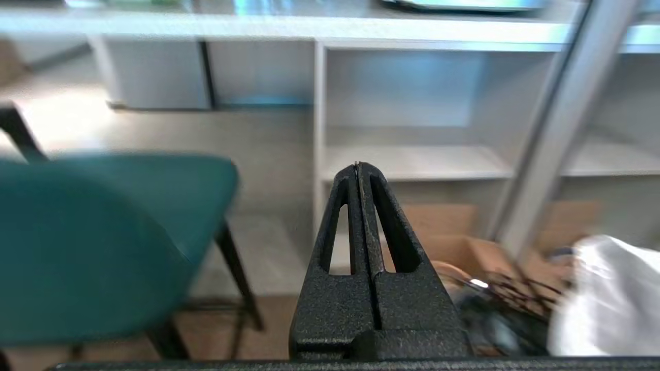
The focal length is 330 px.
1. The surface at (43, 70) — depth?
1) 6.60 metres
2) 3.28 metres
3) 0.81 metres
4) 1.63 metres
2
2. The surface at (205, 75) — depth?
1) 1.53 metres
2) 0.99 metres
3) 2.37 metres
3
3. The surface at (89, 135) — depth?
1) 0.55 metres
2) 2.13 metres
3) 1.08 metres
2
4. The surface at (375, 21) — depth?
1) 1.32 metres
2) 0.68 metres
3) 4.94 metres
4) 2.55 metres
2
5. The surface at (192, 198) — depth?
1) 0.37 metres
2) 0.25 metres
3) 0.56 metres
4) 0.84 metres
3
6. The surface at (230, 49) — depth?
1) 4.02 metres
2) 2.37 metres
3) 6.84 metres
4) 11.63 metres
2
